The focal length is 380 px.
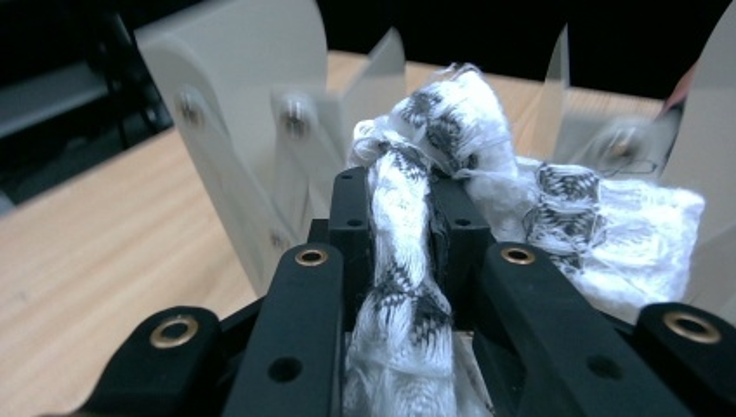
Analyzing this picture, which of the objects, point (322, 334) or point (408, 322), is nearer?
point (322, 334)

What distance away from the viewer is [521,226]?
103 mm

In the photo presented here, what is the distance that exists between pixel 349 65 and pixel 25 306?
47.5 cm

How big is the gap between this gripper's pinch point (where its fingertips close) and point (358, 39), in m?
1.33

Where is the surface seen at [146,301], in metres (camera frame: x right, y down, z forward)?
(-0.151, 0.063, 0.255)

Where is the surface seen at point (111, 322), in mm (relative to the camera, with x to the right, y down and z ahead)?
(-167, 74, 244)

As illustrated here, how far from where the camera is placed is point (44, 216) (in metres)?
0.34

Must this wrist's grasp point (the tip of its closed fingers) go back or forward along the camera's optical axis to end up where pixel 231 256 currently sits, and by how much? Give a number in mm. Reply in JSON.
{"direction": "forward", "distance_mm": 170}

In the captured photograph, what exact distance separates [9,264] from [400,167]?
35.6 centimetres

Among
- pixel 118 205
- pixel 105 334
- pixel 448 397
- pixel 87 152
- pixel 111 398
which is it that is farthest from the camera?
pixel 87 152

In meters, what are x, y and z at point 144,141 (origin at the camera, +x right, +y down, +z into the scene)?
(-1.072, -0.325, 1.798)

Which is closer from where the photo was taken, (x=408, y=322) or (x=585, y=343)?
(x=585, y=343)

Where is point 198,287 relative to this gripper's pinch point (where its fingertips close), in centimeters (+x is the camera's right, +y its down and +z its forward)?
(-12.8, 5.3, 15.0)

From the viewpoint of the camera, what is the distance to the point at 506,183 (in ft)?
0.33

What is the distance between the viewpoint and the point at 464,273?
8.2cm

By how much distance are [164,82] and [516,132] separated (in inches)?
13.43

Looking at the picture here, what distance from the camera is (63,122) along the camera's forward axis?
172.9 centimetres

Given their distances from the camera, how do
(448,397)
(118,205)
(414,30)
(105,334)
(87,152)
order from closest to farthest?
(448,397), (105,334), (118,205), (414,30), (87,152)

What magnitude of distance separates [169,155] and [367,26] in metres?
1.02

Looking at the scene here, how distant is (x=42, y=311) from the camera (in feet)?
0.84

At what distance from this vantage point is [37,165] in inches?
66.39

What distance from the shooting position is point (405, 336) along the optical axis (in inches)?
2.99

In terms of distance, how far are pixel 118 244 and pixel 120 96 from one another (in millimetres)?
1656

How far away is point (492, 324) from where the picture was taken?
2.87 inches

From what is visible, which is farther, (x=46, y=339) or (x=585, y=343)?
(x=46, y=339)

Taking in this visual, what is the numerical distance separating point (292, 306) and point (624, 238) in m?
0.09

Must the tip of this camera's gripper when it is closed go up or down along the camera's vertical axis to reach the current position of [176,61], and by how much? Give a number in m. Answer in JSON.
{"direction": "up", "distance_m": 0.051}
